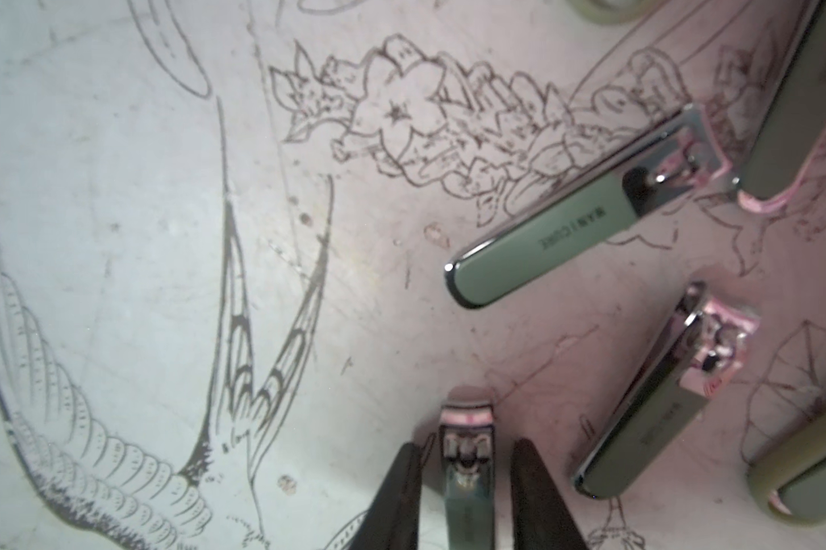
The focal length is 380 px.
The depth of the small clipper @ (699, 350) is 7 centimeters.
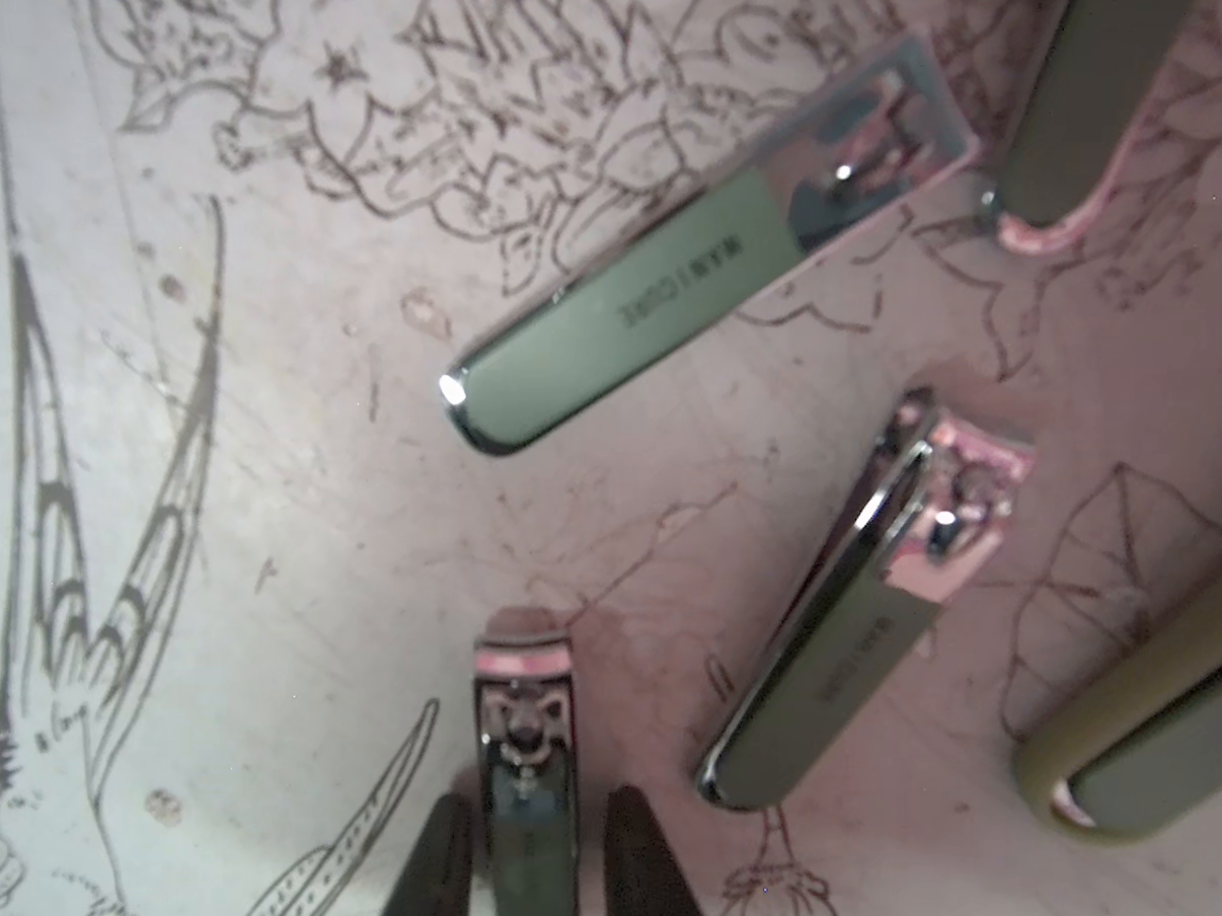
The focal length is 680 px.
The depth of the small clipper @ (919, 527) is 7 centimeters.
